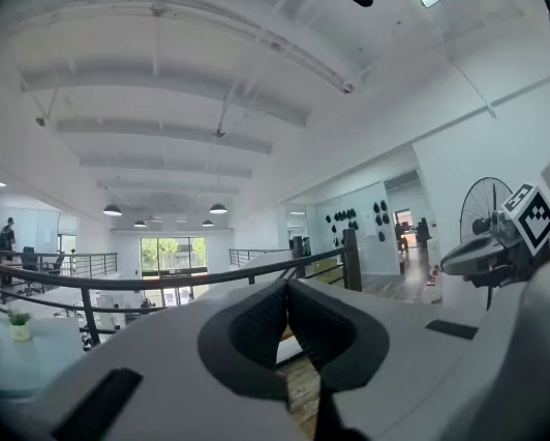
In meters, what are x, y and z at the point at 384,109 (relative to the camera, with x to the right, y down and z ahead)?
(1.483, -1.491, 1.532)

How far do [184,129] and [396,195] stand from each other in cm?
739.6

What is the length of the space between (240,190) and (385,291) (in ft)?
19.112

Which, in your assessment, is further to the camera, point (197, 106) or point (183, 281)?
point (197, 106)

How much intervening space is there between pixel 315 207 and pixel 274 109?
3.681 m

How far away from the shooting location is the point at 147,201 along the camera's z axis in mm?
5344

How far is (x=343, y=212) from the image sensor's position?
4.517m

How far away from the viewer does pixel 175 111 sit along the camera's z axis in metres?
2.382

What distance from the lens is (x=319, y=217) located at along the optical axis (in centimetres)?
534.7

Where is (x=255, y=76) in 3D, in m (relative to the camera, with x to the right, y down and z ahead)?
(-0.328, -2.192, 1.820)

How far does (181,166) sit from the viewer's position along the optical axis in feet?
13.945

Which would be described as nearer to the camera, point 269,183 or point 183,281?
point 183,281

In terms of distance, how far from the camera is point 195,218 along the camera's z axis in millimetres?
6205

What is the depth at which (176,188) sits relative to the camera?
16.916ft

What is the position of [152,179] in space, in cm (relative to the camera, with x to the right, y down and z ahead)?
(-424.7, -130.6, 455.5)

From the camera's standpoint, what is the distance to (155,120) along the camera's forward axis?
8.144ft

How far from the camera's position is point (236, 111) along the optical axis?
2645mm

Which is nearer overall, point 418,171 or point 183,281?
point 183,281

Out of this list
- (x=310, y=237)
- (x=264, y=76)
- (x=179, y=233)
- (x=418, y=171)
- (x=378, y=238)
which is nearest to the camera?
(x=264, y=76)

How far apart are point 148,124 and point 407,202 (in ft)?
27.809

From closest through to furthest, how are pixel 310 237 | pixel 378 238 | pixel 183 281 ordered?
pixel 183 281 → pixel 378 238 → pixel 310 237

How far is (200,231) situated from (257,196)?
3.125 m

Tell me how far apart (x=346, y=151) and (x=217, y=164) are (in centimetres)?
390.9
